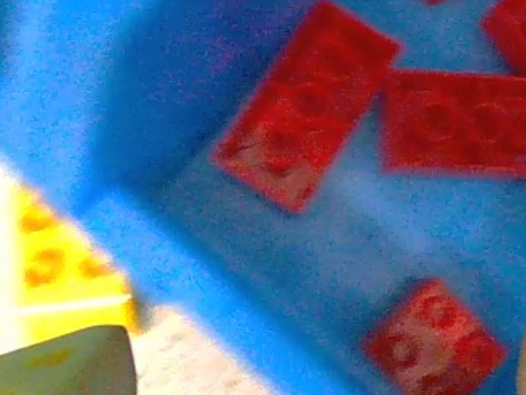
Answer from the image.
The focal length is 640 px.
Q1. Suppose a robot drags the small square red lego located at <434, 348> a little to the right. Relative to the image, is that toward the centre or away from the centre?
A1. away from the centre

Q2. Taking x to grow rightward, would the offset dx = x_centre - x_object for the small square red lego located at <434, 348> be positive or negative?
A2. negative

